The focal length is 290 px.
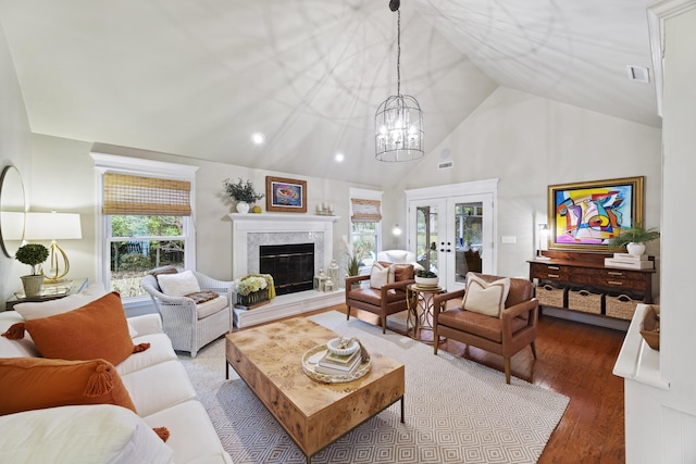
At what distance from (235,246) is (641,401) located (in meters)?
4.43

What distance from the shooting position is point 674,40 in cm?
102

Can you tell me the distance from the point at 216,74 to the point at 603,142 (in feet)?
16.5

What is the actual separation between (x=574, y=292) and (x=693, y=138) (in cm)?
361

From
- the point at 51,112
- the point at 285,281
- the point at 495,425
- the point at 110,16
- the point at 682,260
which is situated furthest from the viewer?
the point at 285,281

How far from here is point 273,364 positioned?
2.05 metres

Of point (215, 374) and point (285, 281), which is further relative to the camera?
point (285, 281)

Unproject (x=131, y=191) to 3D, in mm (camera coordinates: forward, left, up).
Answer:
(3580, 2691, 499)

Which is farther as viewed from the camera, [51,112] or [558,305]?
[558,305]

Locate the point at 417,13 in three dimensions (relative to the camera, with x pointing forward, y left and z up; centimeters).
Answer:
(327, -78, 248)

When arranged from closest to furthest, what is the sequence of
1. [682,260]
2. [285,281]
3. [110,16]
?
[682,260], [110,16], [285,281]

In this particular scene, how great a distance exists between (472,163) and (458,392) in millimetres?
4245

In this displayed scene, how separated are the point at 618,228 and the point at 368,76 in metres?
3.90

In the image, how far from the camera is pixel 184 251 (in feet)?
13.4

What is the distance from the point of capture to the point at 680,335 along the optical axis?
1038mm

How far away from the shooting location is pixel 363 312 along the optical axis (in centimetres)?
459

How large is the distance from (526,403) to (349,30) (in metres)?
3.95

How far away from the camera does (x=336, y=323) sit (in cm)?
409

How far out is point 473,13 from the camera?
273 centimetres

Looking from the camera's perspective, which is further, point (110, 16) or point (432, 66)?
point (432, 66)

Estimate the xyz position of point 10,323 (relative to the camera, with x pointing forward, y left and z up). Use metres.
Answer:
(1.76, 2.06, -0.56)

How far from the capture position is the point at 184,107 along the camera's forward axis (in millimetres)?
3361

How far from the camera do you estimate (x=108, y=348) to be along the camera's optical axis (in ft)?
6.21
